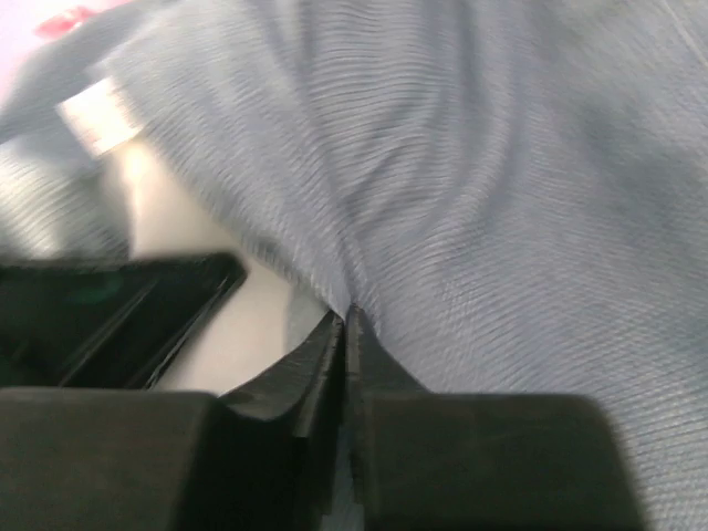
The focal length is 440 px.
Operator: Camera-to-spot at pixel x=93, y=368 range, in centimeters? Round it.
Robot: 15 centimeters
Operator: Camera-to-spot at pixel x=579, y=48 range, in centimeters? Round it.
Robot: 18 centimeters
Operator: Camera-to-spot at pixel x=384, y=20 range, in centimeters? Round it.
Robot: 18 centimeters
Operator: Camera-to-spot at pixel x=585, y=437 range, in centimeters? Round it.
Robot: 3 centimeters
